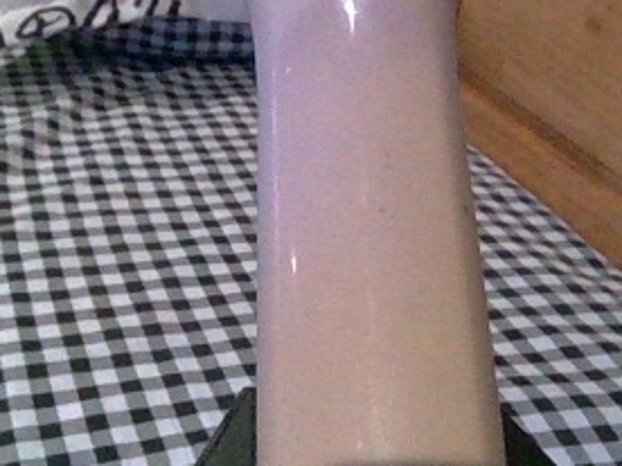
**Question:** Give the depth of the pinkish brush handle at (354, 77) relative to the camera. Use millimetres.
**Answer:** 95mm

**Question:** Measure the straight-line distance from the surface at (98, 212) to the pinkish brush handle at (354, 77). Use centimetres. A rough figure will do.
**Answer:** 50cm

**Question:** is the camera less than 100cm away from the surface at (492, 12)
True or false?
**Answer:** true

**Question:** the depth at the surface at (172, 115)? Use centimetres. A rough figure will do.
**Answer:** 71cm

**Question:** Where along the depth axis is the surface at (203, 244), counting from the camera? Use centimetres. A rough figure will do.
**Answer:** 55cm

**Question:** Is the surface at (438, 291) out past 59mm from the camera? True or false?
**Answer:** true

